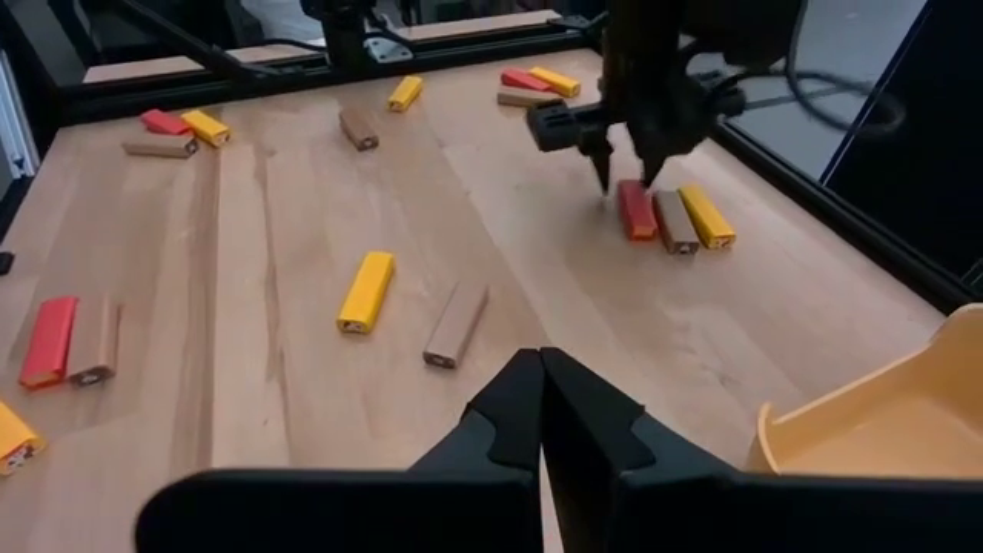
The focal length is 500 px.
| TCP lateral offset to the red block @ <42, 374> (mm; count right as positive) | -314 |
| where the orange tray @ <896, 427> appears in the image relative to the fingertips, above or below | below |
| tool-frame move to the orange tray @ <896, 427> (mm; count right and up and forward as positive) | [+241, -139, +160] |
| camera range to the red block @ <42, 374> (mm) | 329 |
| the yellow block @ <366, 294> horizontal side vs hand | left |
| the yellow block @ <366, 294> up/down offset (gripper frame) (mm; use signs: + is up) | -88 |
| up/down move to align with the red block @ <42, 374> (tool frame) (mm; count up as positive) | -119 |
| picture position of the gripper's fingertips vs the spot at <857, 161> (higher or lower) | lower |
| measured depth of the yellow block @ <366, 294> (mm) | 379 |
